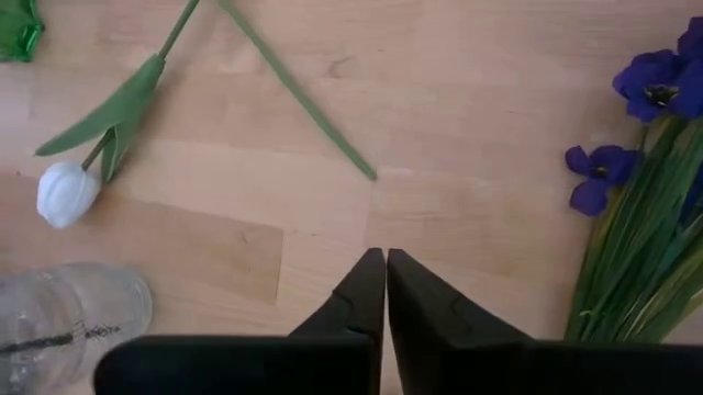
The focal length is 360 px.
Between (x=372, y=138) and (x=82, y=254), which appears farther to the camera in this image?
(x=82, y=254)

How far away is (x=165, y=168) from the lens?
248mm

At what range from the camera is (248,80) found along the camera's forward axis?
227 millimetres

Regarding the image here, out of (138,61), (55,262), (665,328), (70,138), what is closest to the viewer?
(665,328)

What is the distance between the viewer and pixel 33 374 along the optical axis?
189 mm

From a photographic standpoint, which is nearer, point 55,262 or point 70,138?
point 70,138

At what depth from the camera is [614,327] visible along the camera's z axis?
0.150 metres

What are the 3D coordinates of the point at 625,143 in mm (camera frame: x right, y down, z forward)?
(127, -26, 164)

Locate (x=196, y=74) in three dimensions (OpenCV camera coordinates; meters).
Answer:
(-0.107, -0.085, 0.240)

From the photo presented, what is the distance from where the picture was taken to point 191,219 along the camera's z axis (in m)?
0.241

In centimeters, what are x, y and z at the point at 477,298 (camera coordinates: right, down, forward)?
(6.5, 5.2, 18.5)

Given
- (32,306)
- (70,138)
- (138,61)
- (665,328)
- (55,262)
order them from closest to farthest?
(665,328) < (32,306) < (70,138) < (138,61) < (55,262)

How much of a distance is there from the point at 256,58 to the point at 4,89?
249 mm

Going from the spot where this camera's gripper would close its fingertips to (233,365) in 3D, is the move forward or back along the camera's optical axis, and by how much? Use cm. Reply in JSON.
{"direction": "back", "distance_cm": 7.5}

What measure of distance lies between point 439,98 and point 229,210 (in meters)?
0.148

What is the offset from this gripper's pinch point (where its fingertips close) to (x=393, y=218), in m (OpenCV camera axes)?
(0.012, -0.008, 0.089)

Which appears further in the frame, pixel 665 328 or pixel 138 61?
pixel 138 61

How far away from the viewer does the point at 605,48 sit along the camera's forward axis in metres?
0.167

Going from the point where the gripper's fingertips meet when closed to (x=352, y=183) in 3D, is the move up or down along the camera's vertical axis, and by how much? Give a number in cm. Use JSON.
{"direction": "up", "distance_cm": 2.7}

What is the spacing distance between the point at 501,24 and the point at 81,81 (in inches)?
11.91

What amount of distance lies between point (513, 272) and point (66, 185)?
28.7cm

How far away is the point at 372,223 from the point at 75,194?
0.208 metres

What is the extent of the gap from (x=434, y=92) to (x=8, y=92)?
14.06 inches

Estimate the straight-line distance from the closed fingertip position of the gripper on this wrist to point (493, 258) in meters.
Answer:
0.096

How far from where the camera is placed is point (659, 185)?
140mm

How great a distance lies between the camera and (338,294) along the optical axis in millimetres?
73

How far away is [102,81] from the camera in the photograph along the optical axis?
0.267 meters
